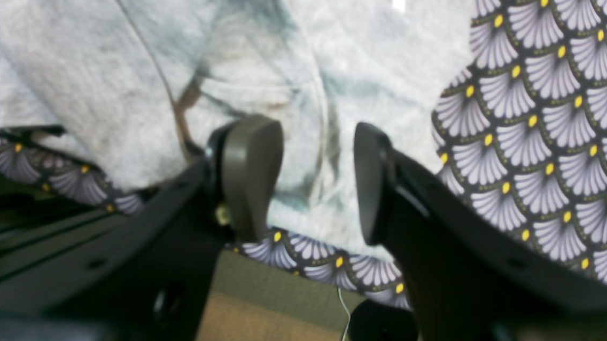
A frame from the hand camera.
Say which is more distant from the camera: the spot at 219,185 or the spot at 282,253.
I think the spot at 282,253.
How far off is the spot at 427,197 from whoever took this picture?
That's 7.3 centimeters.
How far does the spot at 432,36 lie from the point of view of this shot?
Depth: 12.6 centimeters.
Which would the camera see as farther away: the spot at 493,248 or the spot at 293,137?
The spot at 293,137 is the farther one.
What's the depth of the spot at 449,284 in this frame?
Somewhere near 6.5 centimeters.
